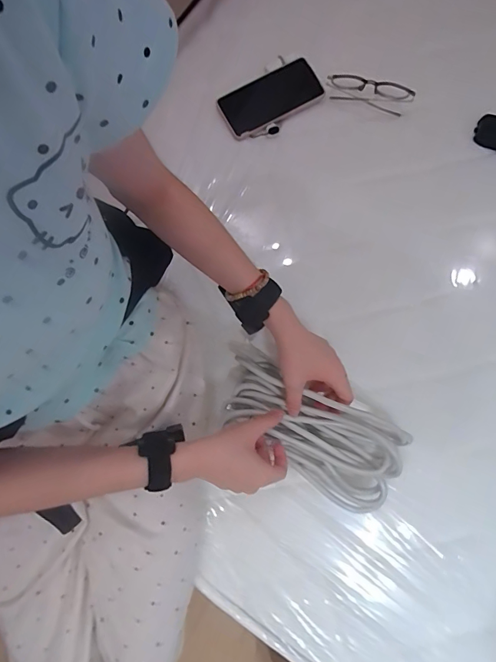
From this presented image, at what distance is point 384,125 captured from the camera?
0.635m

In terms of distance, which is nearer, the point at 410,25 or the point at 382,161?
the point at 382,161

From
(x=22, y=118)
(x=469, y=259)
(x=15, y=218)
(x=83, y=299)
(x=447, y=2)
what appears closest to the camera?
(x=22, y=118)

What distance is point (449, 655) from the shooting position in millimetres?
496

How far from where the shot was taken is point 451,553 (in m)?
0.511

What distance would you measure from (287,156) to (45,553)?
2.110 ft

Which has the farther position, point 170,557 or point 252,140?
point 252,140

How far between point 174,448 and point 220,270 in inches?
7.28

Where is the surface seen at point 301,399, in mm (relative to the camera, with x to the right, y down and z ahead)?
(64, 81, 474)

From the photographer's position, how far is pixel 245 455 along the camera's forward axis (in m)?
0.432

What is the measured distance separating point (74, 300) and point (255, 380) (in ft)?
0.996

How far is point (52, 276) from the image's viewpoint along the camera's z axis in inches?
8.90

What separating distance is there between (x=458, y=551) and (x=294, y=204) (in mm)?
523

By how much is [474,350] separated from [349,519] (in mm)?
293

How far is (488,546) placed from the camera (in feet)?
1.675

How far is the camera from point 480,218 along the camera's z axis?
0.608 metres

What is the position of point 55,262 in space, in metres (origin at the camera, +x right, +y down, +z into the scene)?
(-0.106, -0.038, 0.222)

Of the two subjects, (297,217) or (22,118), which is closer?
(22,118)

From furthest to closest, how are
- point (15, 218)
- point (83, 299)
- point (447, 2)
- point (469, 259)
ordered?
point (447, 2) → point (469, 259) → point (83, 299) → point (15, 218)

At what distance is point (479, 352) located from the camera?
562mm

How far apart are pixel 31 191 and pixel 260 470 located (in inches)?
13.75

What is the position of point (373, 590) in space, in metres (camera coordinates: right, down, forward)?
(0.159, 0.326, 0.511)

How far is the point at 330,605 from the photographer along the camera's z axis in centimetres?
51.1
